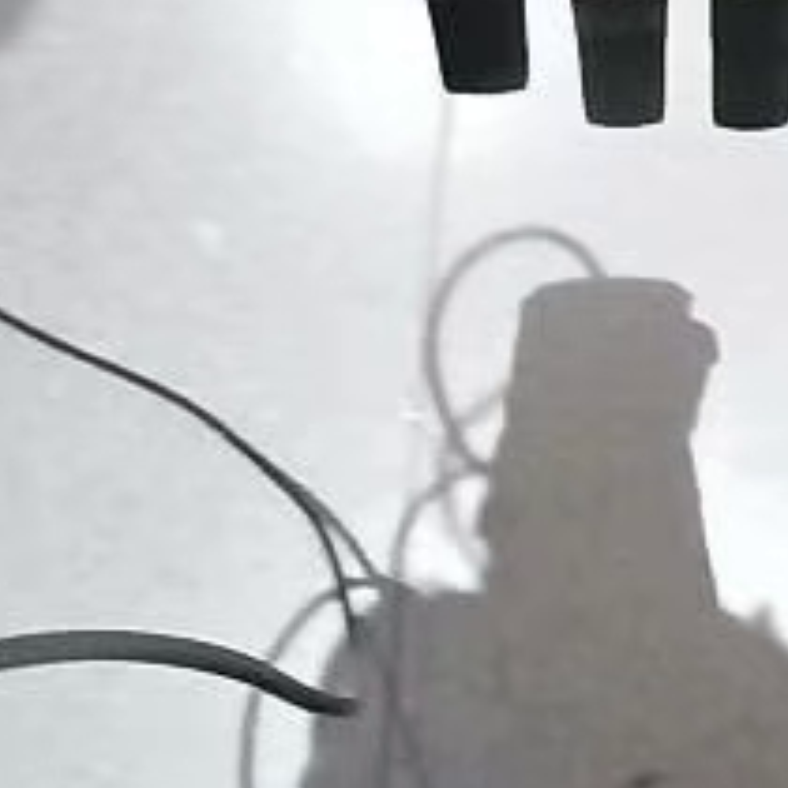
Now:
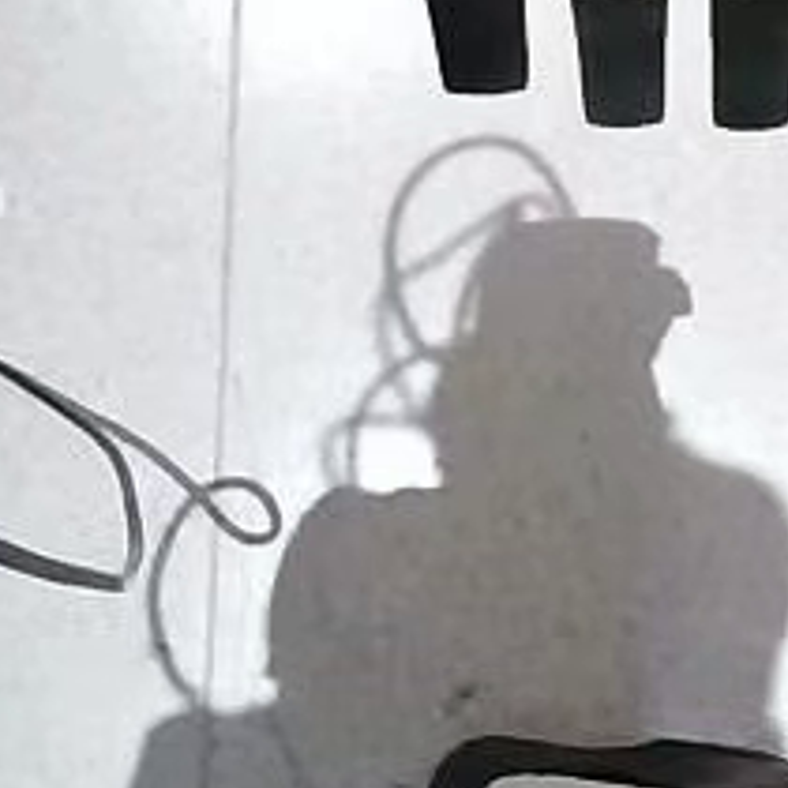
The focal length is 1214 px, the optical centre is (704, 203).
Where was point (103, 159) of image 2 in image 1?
[313, 209]
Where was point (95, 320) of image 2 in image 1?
[297, 367]
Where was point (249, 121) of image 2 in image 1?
[454, 180]
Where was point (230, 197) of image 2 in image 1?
[433, 252]
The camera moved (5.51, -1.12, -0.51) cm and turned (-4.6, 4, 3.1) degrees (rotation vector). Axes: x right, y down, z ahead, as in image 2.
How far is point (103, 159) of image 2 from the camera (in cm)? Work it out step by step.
Same point in image 1: (313, 209)
Lens distortion: small
Without the rotation = (313, 209) rotated by (4.6, -4, -3.1) degrees = (214, 134)
Disparity in x = 214 - 103 = 111 px
Pixels from centre = 214 - 704 = -490 px
Depth = (focal length · move right - pixels from centre · move ahead) / disparity = (1214 · 5.51 - (-490) · (-0.51)) / 111 = (6689.14 - 249.9) / 111 = 6439.24 / 111 = 58.0 cm
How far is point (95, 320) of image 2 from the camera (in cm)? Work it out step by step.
Same point in image 1: (297, 367)
Lens distortion: small
Without the rotation = (297, 367) rotated by (4.6, -4, -3.1) degrees = (211, 296)
Disparity in x = 211 - 95 = 116 px
Pixels from centre = 211 - 704 = -493 px
Depth = (focal length · move right - pixels from centre · move ahead) / disparity = (1214 · 5.51 - (-493) · (-0.51)) / 116 = (6689.14 - 251.43) / 116 = 6437.71 / 116 = 55.5 cm
